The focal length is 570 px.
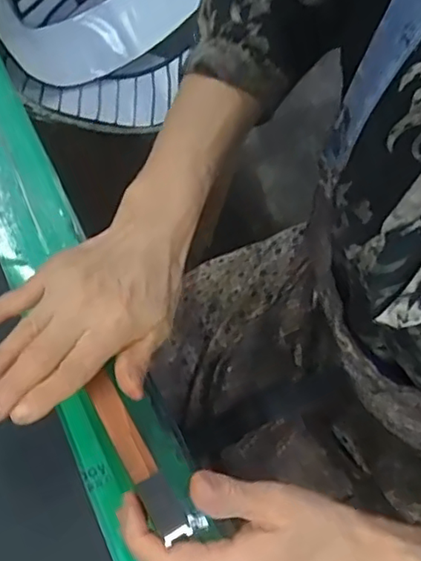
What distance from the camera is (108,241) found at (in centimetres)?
33.4

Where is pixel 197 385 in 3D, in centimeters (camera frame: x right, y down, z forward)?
(-1.3, 9.0, 48.0)

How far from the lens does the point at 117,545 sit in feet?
1.083

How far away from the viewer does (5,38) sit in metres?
0.839

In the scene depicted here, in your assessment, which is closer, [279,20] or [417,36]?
[417,36]

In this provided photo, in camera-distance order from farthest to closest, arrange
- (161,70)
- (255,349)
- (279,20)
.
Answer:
(161,70) → (255,349) → (279,20)

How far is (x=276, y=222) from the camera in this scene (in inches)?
47.99

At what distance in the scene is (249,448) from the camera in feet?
1.445

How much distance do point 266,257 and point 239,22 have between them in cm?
19.2

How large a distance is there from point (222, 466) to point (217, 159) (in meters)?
0.233

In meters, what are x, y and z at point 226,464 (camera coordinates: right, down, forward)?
(0.011, 0.146, 0.440)

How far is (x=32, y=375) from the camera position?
290 millimetres

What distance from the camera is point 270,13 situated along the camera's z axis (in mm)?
363

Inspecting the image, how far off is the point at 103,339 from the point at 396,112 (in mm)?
171

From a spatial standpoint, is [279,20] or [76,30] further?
[76,30]

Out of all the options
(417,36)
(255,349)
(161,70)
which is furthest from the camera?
(161,70)

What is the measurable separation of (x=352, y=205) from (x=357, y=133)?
35mm

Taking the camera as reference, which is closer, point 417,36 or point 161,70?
point 417,36

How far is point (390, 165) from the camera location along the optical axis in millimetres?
262

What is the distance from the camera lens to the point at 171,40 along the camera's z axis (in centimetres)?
87.9

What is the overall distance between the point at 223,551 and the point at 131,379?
0.097 metres

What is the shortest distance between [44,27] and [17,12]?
60 millimetres

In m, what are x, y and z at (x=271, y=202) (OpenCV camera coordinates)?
(0.114, -0.150, 1.202)
